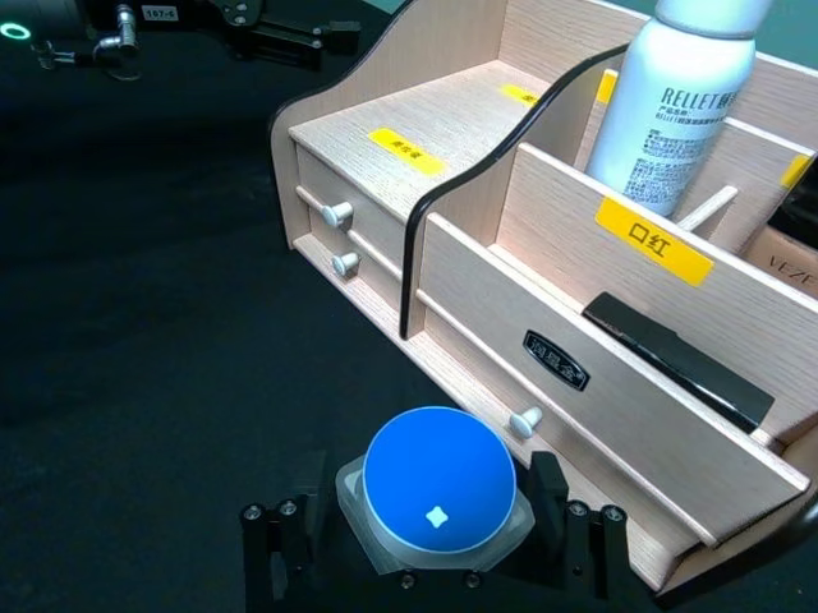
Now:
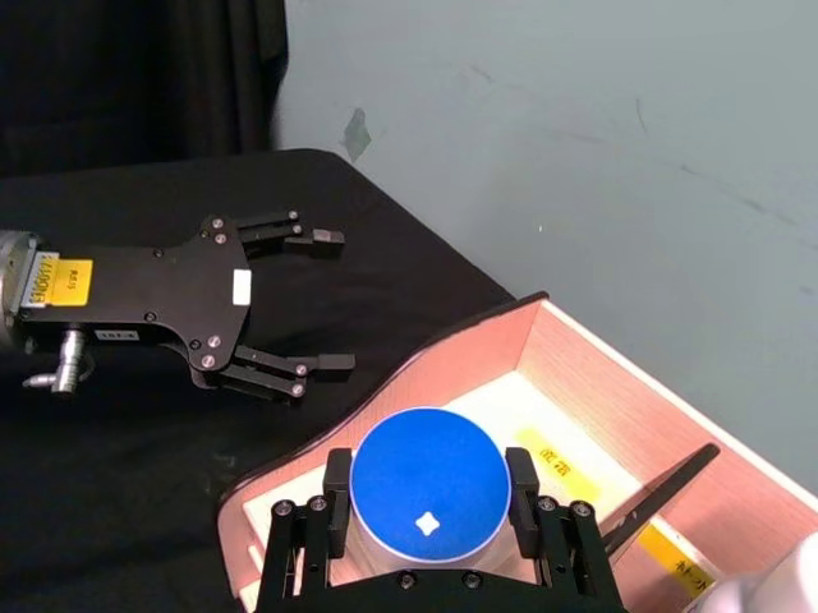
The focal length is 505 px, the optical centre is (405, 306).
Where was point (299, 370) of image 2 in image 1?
[315, 31]
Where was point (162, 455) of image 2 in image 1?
[209, 180]
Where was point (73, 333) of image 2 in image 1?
[125, 7]
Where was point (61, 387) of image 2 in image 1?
[126, 42]
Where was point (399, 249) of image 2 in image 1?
hidden
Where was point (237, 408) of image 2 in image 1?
[263, 149]
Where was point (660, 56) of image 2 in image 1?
out of view
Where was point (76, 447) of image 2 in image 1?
[136, 180]
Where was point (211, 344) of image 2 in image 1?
[240, 8]
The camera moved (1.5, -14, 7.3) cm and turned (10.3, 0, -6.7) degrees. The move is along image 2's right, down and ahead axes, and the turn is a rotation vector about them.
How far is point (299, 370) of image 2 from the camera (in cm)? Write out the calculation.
Match in image 1: (315, 31)
Lens distortion: small
Corrected for the turn = (315, 31) rotated by (-10.3, 0, 6.7) degrees = (347, 131)
Parallax in y = 131 − 370 = -239 px
Pixels from centre = 131 − 306 = -175 px
Depth = (focal length × move down − pixels from centre × move ahead) / parallax = (505 × (-14) − (-175) × 7.3) / (-239) = (-7070 − (-1277.5)) / (-239) = -5792.5 / (-239) = 24.2 cm
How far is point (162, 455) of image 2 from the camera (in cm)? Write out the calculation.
Match in image 1: (209, 180)
Lens distortion: small
Corrected for the turn = (209, 180) rotated by (-10.3, 0, 6.7) degrees = (225, 252)
Parallax in y = 252 − 455 = -203 px
Pixels from centre = 252 − 306 = -54 px
Depth = (focal length × move down − pixels from centre × move ahead) / parallax = (505 × (-14) − (-54) × 7.3) / (-203) = (-7070 − (-394.2)) / (-203) = -6675.8 / (-203) = 32.9 cm
